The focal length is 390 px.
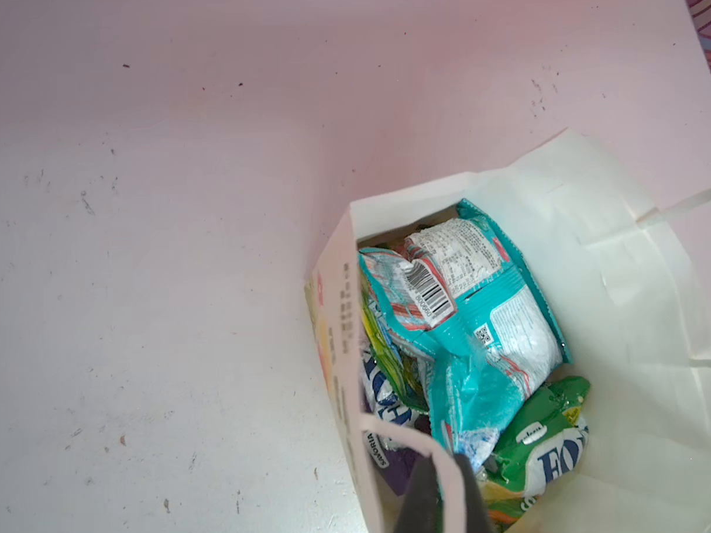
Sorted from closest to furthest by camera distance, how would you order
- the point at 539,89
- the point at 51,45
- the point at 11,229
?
1. the point at 11,229
2. the point at 51,45
3. the point at 539,89

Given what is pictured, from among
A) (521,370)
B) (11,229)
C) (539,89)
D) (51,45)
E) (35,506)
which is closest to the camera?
(521,370)

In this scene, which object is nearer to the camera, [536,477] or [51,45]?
[536,477]

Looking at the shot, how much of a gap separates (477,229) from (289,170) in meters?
0.23

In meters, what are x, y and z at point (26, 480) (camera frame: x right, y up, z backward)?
(-0.256, -0.160, -0.377)

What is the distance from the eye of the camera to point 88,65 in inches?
17.12

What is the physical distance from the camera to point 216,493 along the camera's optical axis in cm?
38.1

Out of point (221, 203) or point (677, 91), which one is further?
point (677, 91)

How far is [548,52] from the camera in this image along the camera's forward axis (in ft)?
1.56

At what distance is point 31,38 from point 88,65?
52 mm

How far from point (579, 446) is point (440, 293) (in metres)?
0.15

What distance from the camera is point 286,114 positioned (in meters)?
0.44

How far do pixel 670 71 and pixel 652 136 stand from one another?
0.368 feet

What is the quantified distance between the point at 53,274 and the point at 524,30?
22.32 inches

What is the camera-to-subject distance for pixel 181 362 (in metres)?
0.40

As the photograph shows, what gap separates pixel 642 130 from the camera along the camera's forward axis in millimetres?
468

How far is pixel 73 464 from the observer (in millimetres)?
380

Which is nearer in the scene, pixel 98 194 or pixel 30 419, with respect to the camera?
pixel 30 419

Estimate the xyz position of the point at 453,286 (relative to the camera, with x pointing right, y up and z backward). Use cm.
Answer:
(6.5, -1.2, -24.9)

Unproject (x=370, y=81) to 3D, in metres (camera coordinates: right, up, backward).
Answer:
(0.020, 0.199, -0.451)

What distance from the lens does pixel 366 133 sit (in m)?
0.44

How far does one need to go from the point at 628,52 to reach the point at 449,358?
529 millimetres

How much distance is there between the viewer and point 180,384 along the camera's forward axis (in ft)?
1.29
